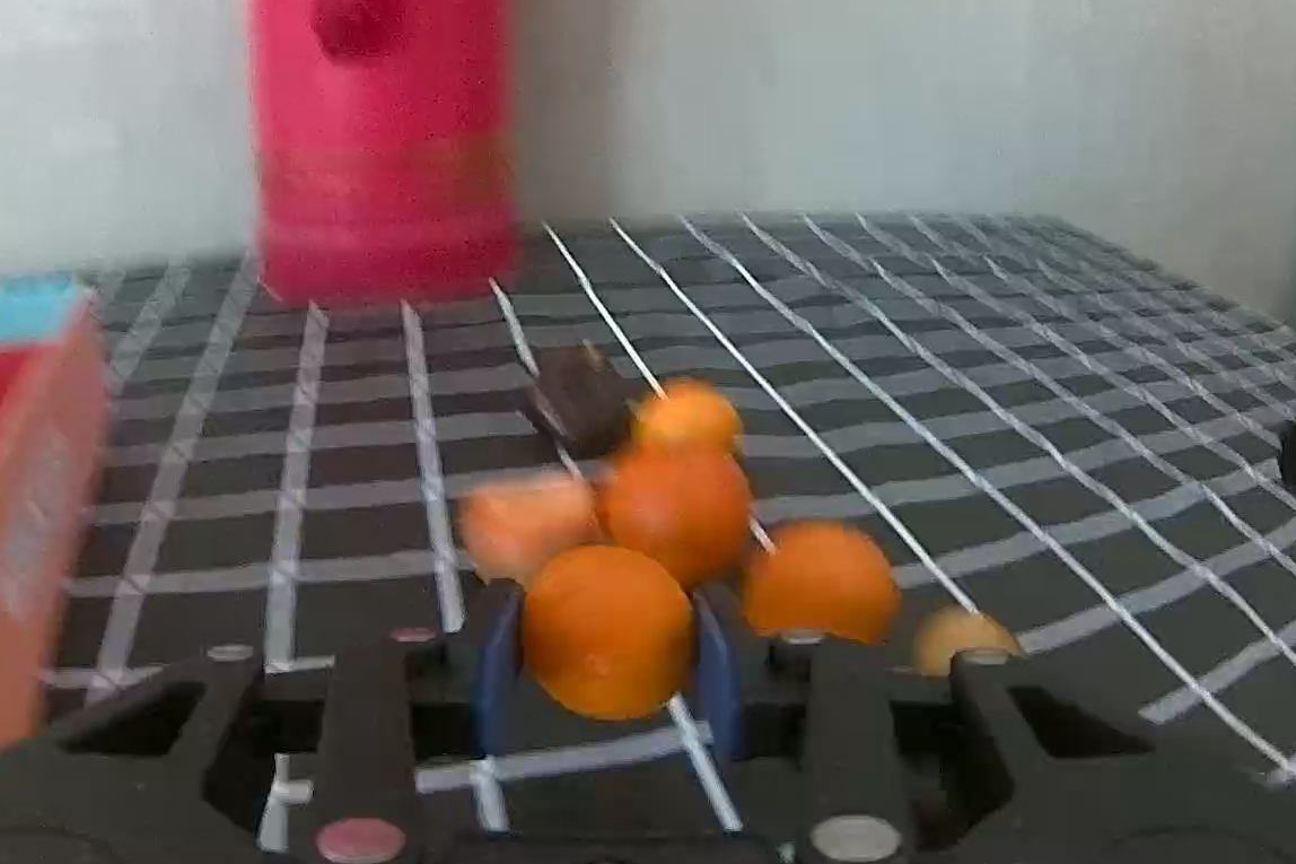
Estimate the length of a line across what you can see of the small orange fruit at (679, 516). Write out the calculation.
Actual size ≈ 3.8 cm
Endpoints: (601, 516), (749, 516)
Apparent size = 749 - 601 = 148 px
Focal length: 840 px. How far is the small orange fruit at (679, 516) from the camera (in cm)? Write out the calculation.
Distance from the camera = focal length × actual size / apparent size = 840 × 3.8 / 148 = 21.6 cm
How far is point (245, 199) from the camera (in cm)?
48.8
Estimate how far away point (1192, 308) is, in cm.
46.8
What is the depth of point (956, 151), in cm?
61.9
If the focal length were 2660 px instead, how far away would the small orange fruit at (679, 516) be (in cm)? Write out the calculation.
Distance from the camera = focal length × actual size / apparent size = 2660 × 3.8 / 148 = 68.3 cm
